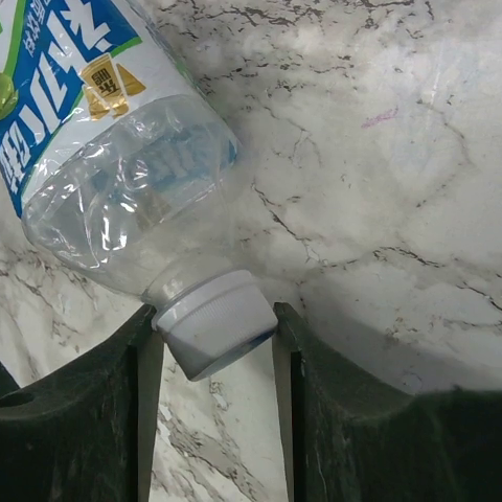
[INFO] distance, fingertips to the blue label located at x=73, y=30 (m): 0.091
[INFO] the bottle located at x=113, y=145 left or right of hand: left
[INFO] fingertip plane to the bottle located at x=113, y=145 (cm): 1.2
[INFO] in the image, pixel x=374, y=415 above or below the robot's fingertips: below
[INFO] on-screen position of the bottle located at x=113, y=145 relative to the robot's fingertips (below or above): above
